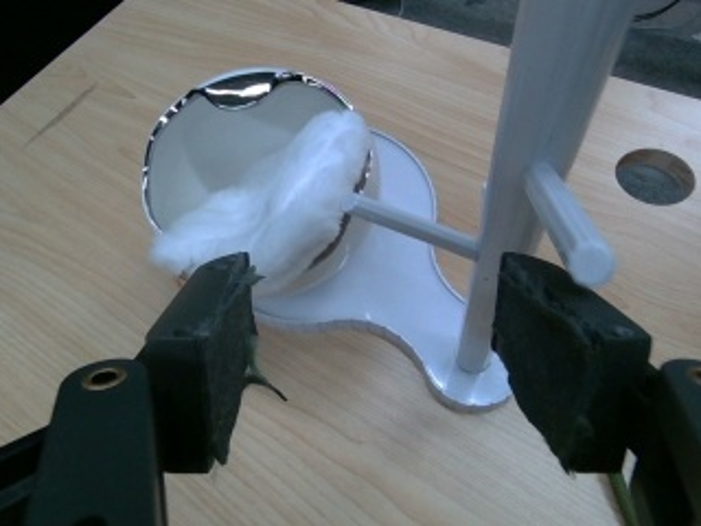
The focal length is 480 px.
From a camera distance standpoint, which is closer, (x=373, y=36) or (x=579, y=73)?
(x=579, y=73)

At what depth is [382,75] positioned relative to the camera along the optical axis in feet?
1.356

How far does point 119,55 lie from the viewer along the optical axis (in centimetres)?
47.0

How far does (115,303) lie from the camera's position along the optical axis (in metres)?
0.334

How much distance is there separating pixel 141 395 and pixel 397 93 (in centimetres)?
38.0

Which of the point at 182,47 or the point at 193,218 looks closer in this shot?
the point at 193,218

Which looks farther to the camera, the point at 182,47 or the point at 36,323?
the point at 182,47

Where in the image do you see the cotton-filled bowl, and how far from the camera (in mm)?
[248,185], 275 mm

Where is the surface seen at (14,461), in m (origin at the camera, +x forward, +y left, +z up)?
(0.062, 0.046, -0.027)

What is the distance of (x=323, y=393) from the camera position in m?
0.288

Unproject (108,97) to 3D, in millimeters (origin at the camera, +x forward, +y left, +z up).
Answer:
(442, 230, 157)

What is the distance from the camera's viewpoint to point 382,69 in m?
0.417

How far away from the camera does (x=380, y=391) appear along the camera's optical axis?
0.285 metres

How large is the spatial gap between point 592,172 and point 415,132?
13.2 centimetres

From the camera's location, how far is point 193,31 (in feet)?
1.554

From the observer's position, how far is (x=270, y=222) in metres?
0.200

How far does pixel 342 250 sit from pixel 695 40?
1.422 meters

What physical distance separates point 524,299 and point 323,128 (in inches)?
6.54

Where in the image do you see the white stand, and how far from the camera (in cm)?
[388,288], 30.0 cm
